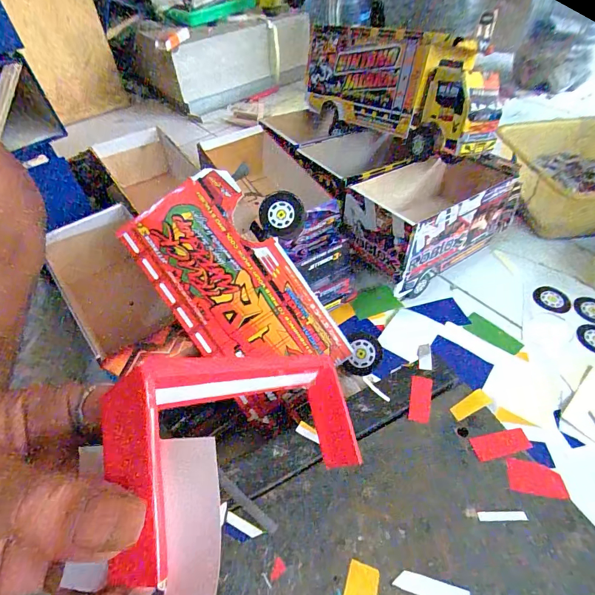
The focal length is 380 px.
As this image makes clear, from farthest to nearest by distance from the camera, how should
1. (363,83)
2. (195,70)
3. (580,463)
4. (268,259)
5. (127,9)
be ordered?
1. (195,70)
2. (127,9)
3. (363,83)
4. (580,463)
5. (268,259)

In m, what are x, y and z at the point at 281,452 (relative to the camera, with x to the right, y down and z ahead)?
(-0.012, 0.119, 0.291)

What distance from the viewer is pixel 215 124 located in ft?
3.822

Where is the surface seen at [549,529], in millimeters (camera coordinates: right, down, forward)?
(165, 152, 247)

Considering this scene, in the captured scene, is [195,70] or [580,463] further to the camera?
[195,70]

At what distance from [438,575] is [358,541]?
5.1 cm

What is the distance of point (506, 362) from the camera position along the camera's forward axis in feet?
1.803

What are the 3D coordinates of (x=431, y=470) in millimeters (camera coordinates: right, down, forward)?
(99, 128, 278)

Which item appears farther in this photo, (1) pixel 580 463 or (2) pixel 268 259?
(1) pixel 580 463

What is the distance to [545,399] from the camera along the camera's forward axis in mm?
507

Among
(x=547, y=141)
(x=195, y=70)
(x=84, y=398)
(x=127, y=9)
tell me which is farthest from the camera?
(x=195, y=70)

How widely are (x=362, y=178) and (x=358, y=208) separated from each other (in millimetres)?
60

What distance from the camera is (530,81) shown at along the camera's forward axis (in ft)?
3.479

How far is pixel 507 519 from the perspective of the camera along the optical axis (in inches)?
9.97

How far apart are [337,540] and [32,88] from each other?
0.696m

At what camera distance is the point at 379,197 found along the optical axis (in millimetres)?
582

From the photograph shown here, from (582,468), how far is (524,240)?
1.342ft

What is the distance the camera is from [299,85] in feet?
4.038

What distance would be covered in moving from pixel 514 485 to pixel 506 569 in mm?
54

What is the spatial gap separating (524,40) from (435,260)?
36.13 inches

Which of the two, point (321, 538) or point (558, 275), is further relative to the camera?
point (558, 275)

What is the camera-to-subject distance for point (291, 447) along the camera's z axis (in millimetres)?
293

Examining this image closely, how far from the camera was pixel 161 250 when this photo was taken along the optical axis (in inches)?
16.00
